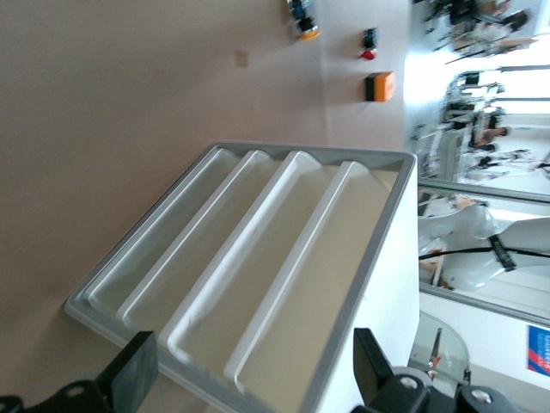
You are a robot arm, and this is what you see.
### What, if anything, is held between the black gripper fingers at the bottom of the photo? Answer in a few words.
Nothing, it's empty

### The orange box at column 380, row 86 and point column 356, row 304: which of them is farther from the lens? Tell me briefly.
The orange box at column 380, row 86 is deeper.

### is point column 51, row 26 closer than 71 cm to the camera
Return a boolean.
True

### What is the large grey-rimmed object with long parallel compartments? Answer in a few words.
A divided tray

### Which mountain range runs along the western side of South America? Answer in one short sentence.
The Andes run along the western side of South America.

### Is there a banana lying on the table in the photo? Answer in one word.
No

